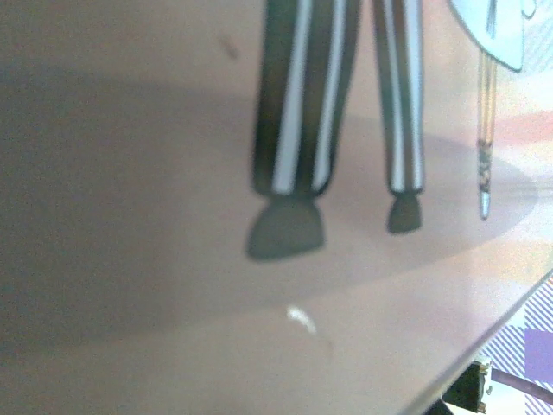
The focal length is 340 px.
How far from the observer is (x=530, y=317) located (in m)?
0.634
